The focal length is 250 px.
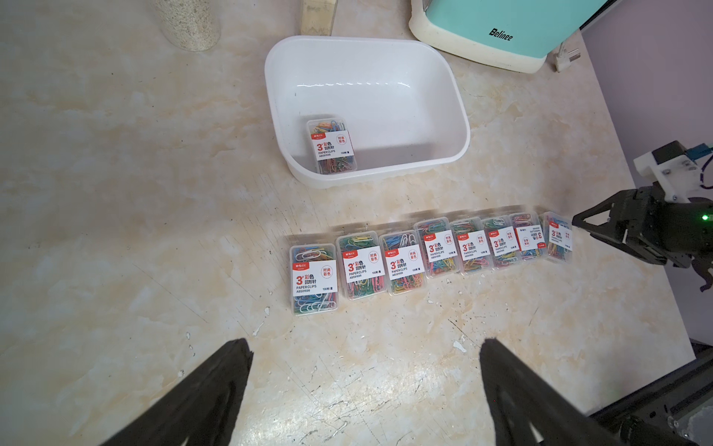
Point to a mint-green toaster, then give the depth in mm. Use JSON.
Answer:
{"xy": [501, 23], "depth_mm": 387}

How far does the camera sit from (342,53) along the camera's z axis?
0.315 meters

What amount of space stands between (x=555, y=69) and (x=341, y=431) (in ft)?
2.269

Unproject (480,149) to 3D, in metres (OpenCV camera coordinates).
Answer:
(0.197, -0.099, 0.402)

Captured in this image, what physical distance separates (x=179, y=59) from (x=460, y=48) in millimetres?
415

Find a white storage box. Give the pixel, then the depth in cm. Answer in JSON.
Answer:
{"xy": [366, 96], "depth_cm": 36.2}

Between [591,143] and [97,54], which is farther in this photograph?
[591,143]

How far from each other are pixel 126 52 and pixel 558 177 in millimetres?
645

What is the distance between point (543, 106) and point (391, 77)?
314mm

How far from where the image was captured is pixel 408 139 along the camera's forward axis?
0.367 meters

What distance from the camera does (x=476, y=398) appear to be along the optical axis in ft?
1.027

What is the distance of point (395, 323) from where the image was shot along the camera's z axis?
11.99 inches

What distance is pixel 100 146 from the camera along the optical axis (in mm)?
257

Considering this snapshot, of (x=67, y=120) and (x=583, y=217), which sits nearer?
(x=67, y=120)

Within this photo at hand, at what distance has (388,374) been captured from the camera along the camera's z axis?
290 millimetres

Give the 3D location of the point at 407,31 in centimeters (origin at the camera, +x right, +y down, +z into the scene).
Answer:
(8.1, -28.6, 41.5)

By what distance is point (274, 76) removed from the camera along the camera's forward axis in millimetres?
280

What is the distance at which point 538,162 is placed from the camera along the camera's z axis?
43.2cm
